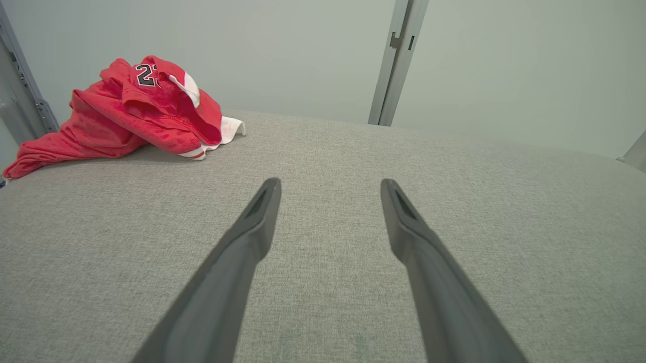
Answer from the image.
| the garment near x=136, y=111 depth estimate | 0.257 m. |
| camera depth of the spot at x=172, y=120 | 0.282 m. |
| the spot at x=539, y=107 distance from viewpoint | 0.756 m. |
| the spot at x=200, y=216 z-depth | 0.226 m. |
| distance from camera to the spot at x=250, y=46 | 0.633 m. |
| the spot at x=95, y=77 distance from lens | 0.648 m. |
